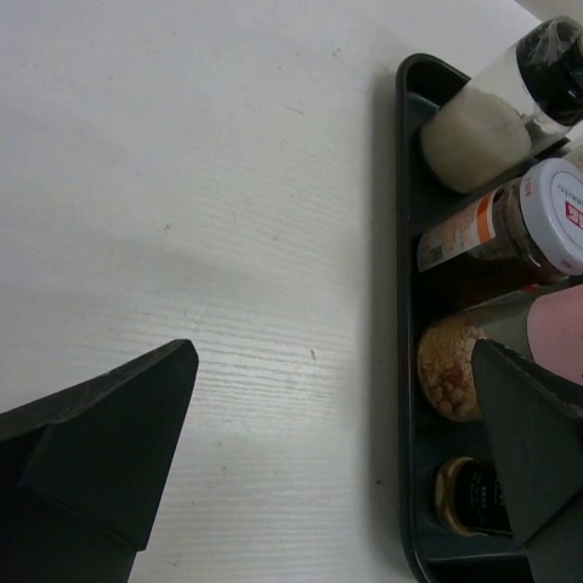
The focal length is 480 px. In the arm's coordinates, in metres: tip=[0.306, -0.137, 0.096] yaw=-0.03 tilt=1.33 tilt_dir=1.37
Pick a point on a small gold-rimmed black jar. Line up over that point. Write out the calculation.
Small gold-rimmed black jar: pixel (477, 498)
Spot straight below the gripper: (234, 395)
Offset right in the picture ~ 0.120 m
Offset up in the picture ~ -0.044 m
Picture right, in the arm's axes = (cos(yaw), sin(yaw)) = (cos(-0.03), sin(-0.03)) = (1.000, -0.030)
Picture up, in the arm's axes = (-sin(yaw), cos(yaw)) = (0.030, 1.000)
Move = offset right * picture right + offset up * picture up = 0.120 * (1.000, -0.030) + (-0.044) * (0.030, 1.000) = (0.119, -0.048) m
Target = tip + move = (0.306, -0.137) + (0.119, -0.048) = (0.425, -0.185) m
Length of the move = sqrt(0.119**2 + (-0.048)**2) = 0.128 m
Lined up before moving (within 0.02 m)? 0.128 >= 0.02, so no
